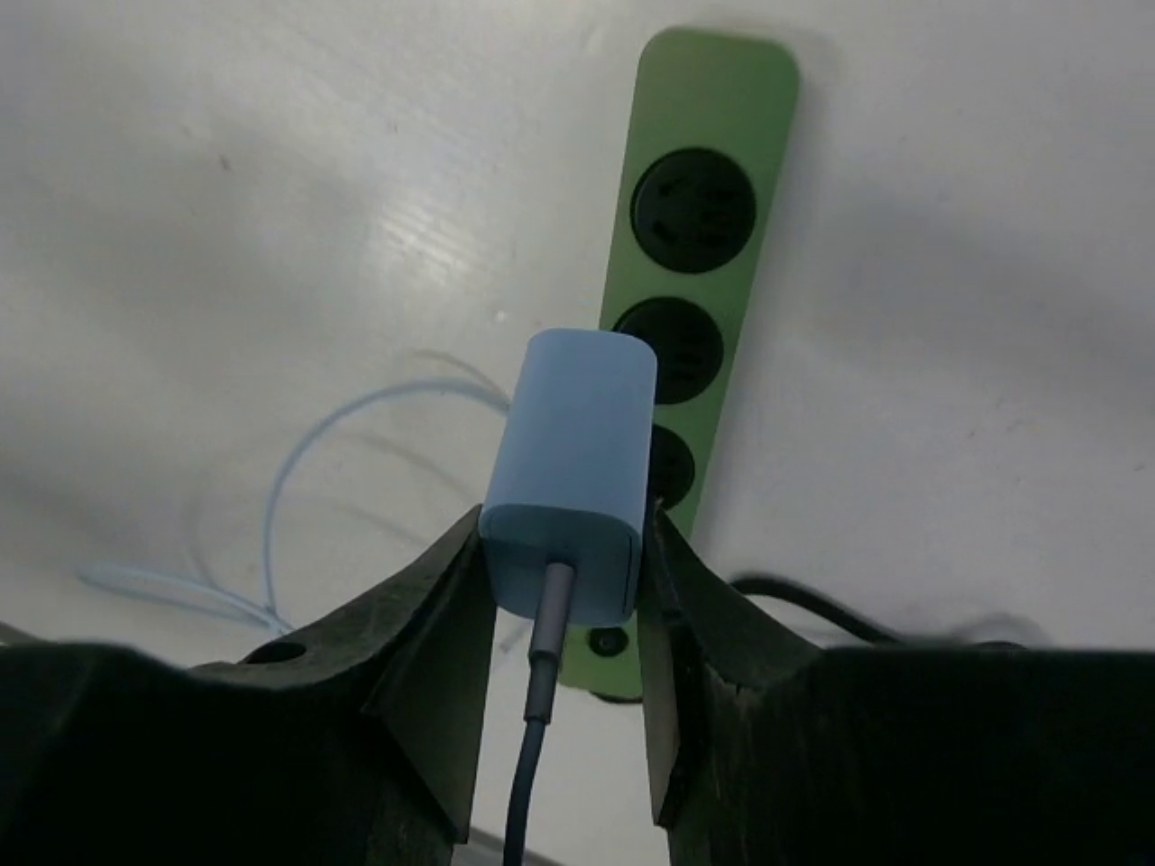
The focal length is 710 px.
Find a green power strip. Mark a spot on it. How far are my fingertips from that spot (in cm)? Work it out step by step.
Where the fingertips would meet: at (566, 517), depth: about 14.9 cm
Green power strip: at (715, 94), depth: about 19.7 cm
Ahead = object depth - fingertip depth = 19.7 - 14.9 = 4.8 cm
Right of the fingertips: about 4.0 cm
Down from the fingertips: about -11.2 cm
Total distance = sqrt(ahead^2 + right^2 + down^2) = sqrt(4.8^2 + 4.0^2 + (-11.2)^2) = 12.8 cm
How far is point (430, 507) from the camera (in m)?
0.303
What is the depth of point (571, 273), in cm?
25.2
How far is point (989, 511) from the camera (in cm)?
27.7
